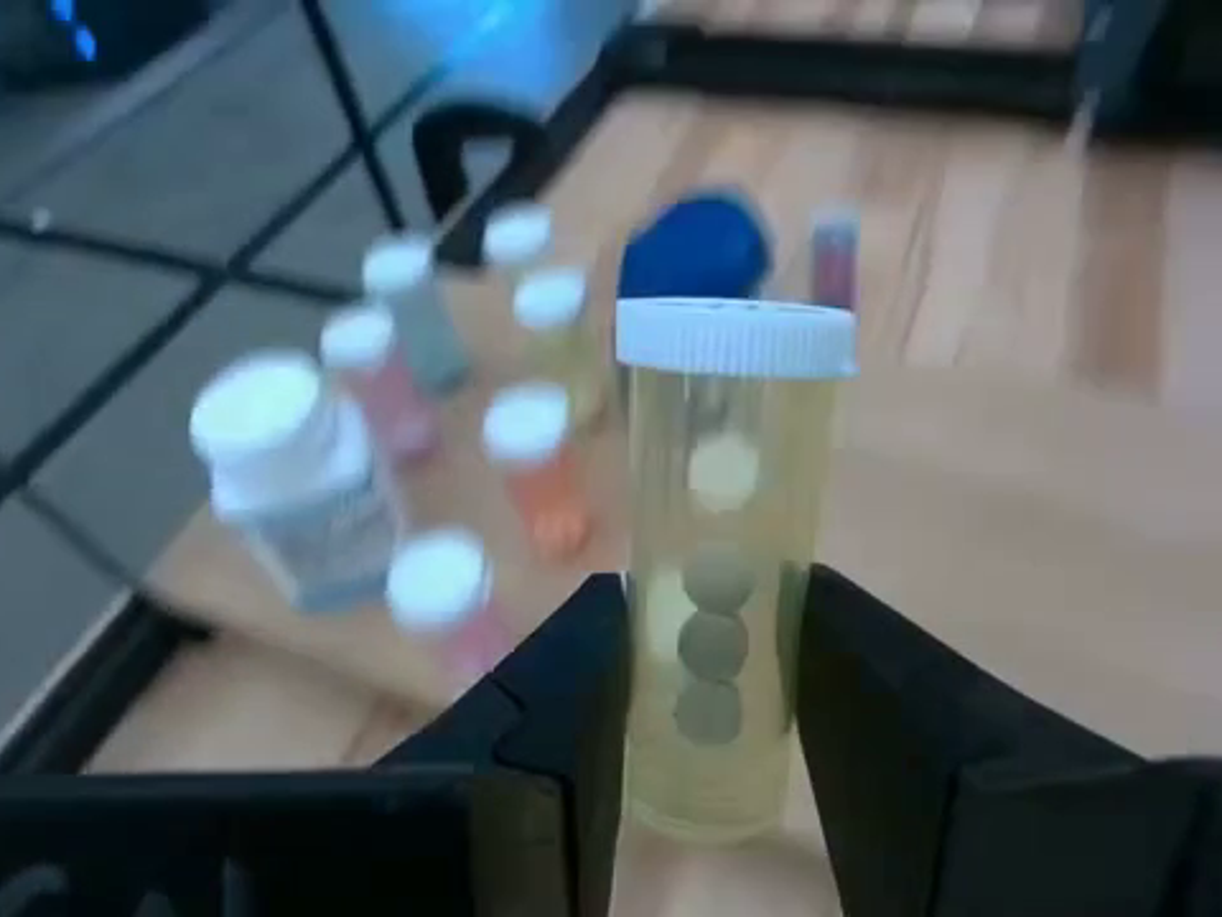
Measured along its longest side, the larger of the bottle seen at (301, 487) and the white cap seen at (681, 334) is the bottle.
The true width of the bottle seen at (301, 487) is 2.0 in.
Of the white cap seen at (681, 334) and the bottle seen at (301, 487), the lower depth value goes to the white cap.
